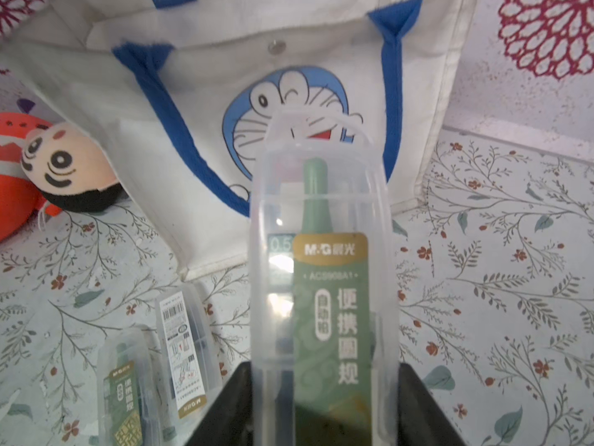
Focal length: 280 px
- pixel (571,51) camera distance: 329 millimetres
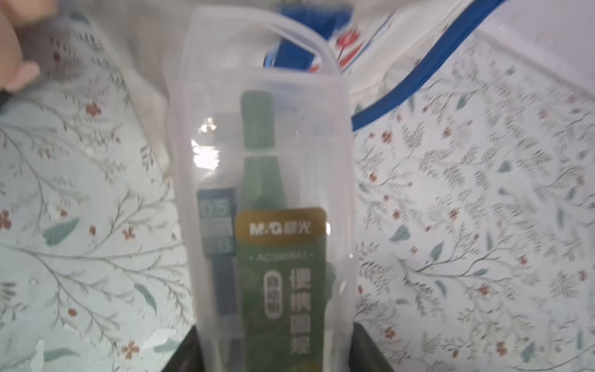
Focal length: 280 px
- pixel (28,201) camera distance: 246 millimetres
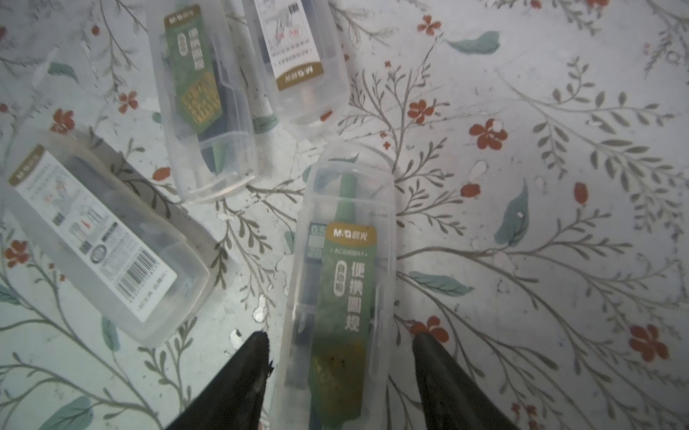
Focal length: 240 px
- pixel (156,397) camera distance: 119 millimetres
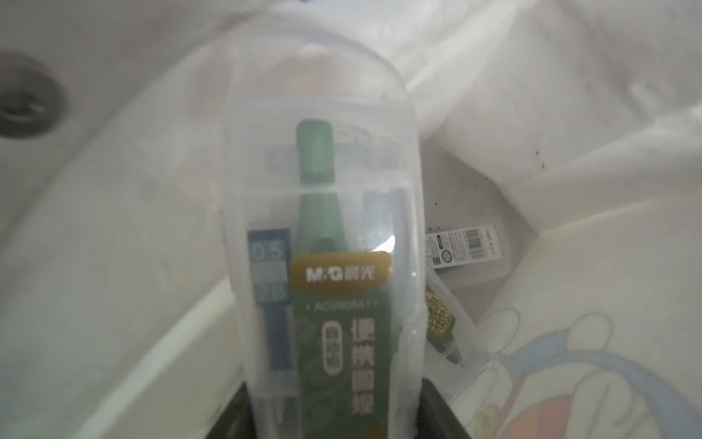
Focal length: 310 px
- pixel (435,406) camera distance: 77 millimetres
